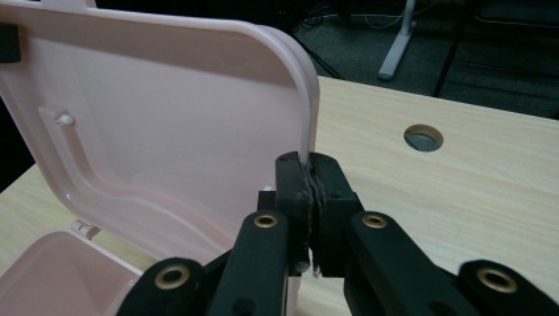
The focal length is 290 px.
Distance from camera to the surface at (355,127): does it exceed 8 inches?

Yes.

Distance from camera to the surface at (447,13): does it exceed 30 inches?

Yes.

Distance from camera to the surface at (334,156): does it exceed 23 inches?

No.

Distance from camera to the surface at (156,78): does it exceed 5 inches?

Yes.

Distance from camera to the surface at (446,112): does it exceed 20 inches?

No.

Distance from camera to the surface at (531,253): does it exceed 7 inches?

Yes.

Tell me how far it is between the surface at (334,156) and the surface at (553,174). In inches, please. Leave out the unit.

9.8

